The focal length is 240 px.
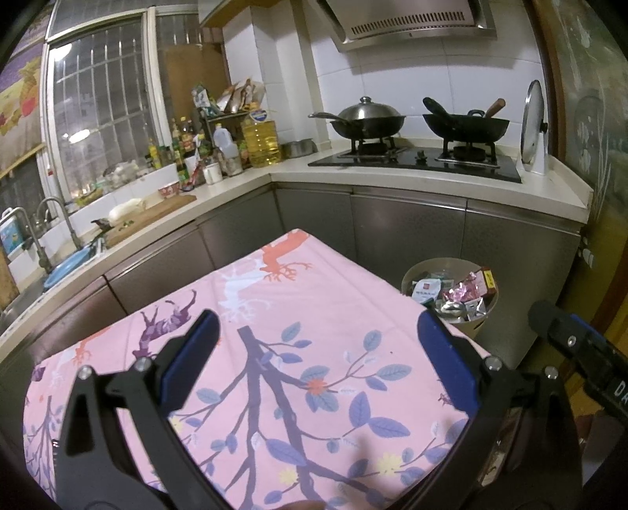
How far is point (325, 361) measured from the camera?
32.6 cm

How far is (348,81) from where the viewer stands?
3.452 ft

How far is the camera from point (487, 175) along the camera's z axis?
529 millimetres

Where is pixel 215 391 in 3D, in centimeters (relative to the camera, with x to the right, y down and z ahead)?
(-15.3, 21.4, 29.3)

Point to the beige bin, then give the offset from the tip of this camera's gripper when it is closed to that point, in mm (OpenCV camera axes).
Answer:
[487,314], offset (315, 88, 229)

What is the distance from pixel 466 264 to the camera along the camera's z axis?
0.484 metres

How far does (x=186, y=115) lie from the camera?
109.3cm

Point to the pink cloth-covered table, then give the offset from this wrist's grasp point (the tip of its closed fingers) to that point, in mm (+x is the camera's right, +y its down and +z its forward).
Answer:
[314,353], offset (-5, 123, 210)

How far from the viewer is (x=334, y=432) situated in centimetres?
23.3

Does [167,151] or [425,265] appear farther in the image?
[167,151]

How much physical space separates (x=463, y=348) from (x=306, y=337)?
319mm

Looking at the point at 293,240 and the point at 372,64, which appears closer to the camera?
the point at 293,240

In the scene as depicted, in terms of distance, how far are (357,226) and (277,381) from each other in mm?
610

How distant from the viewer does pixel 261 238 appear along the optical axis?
1.006 m

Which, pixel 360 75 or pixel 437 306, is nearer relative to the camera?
pixel 437 306

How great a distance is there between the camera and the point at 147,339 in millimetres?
393

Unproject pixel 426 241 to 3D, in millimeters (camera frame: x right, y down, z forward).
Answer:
(324, -22, 676)

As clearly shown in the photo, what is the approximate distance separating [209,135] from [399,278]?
1.123 meters
